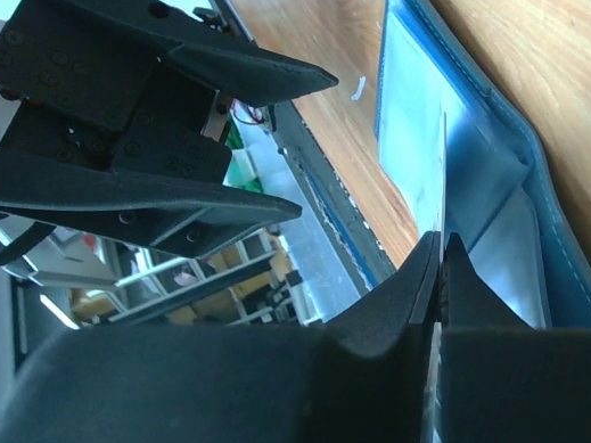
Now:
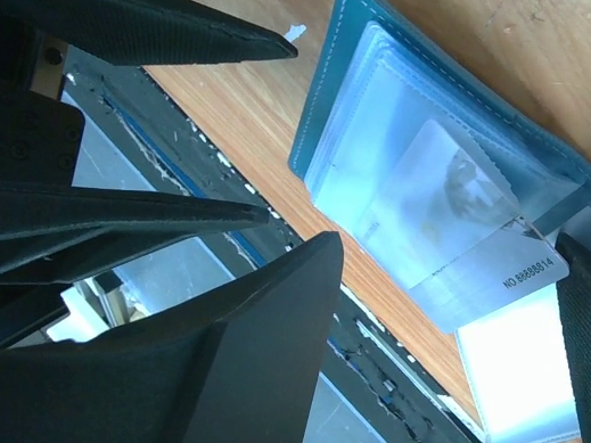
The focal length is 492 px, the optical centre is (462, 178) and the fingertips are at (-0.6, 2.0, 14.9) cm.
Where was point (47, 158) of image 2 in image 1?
[204, 176]
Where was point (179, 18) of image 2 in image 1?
[258, 62]
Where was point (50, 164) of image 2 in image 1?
[204, 174]
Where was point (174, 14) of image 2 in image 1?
[255, 59]
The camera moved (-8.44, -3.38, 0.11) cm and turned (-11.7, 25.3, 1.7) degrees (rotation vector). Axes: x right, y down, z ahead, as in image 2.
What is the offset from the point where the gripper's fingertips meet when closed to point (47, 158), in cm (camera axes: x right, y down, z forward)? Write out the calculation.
Match in image 1: (204, 176)
Lens distortion: small
Without the rotation = (204, 176) rotated by (11.7, -25.3, -1.7) degrees = (-208, 62)
Parallax in x = -208 - 47 = -255 px
Pixels from centre = -208 - 462 = -670 px
Depth = (focal length * move right - pixels from centre * move ahead) / parallax = (492 * (-8.44) - (-670) * 0.11) / (-255) = (-4152.48 - (-73.7)) / (-255) = -4078.78 / (-255) = 16.0 cm
Right of the camera ≈ -13.7 cm
Down from the camera ≈ -0.6 cm
Offset = (right, down, depth) - fingertips = (-13.7, -0.6, 16.0) - (-0.6, 2.0, 14.9) = (-13.1, -2.6, 1.1) cm
Between the fingers? no
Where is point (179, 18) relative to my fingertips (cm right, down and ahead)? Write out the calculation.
Match in image 1: (258, 62)
Lens distortion: small
Without the rotation = (258, 62) rotated by (11.7, -25.3, -1.7) degrees = (-132, -112)
Parallax in x = -132 - 179 = -311 px
Pixels from centre = -132 - 462 = -594 px
Depth = (focal length * move right - pixels from centre * move ahead) / parallax = (492 * (-8.44) - (-594) * 0.11) / (-311) = (-4152.48 - (-65.34)) / (-311) = -4087.14 / (-311) = 13.1 cm
Right of the camera = (x - centre x) * depth / focal length = (179 - 462) * 13.1 / 492 = -7.5 cm
Down from the camera = (y - centre y) * depth / focal length = (18 - 178) * 13.1 / 492 = -4.3 cm
Offset = (right, down, depth) - fingertips = (-7.5, -4.3, 13.1) - (-0.6, 2.0, 14.9) = (-6.9, -6.3, -1.8) cm
Between the fingers? no
